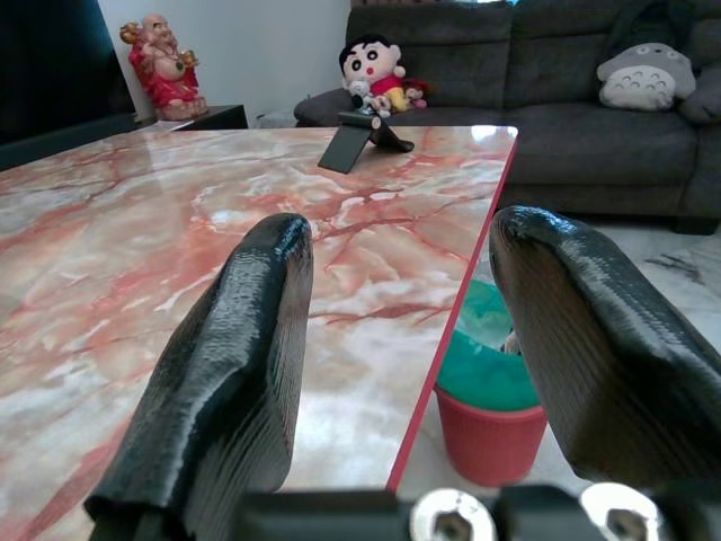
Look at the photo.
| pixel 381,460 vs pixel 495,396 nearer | Pixel 381,460. |
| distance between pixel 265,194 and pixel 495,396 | 536 mm. |
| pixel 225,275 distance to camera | 68 mm. |
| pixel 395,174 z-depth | 558 mm. |
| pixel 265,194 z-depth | 544 mm. |
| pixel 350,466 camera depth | 211 mm. |
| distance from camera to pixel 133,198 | 594 mm. |
